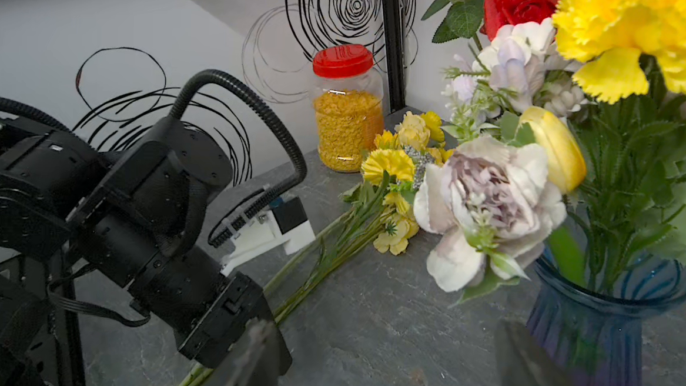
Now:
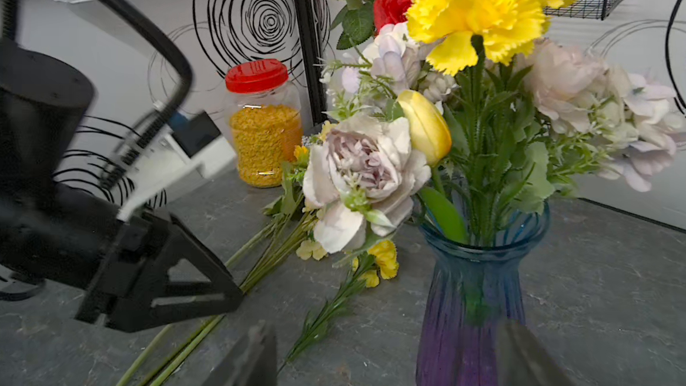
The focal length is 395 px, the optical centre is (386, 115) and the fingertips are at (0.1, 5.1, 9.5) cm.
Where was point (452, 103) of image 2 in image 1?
[577, 119]
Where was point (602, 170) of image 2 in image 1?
out of view
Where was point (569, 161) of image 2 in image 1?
out of view
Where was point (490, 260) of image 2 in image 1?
[618, 313]
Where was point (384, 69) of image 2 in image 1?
[505, 79]
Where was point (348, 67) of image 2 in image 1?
[465, 76]
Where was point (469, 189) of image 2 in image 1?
[593, 223]
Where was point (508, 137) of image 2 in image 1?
[656, 171]
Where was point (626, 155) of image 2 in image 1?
out of view
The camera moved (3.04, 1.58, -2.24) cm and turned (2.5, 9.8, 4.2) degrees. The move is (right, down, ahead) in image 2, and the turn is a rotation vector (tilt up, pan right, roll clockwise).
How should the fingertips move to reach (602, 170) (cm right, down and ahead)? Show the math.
Same point in image 1: out of view, so can't triangulate
Depth ≈ 26.9 cm
Right of the camera ≈ 14.8 cm
Down from the camera ≈ 3.5 cm
Offset = (right, down, depth) - fingertips = (14.8, 3.5, 26.9) - (0.1, 5.1, 9.5) = (14.7, -1.6, 17.4) cm
Between the fingers? no
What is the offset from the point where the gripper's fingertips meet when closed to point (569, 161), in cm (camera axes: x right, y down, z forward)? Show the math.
Same point in image 1: out of view, so can't triangulate
Depth ≈ 26.3 cm
Right of the camera ≈ 12.3 cm
Down from the camera ≈ 2.9 cm
Offset = (right, down, depth) - fingertips = (12.3, 2.9, 26.3) - (0.1, 5.1, 9.5) = (12.2, -2.2, 16.8) cm
Between the fingers? no
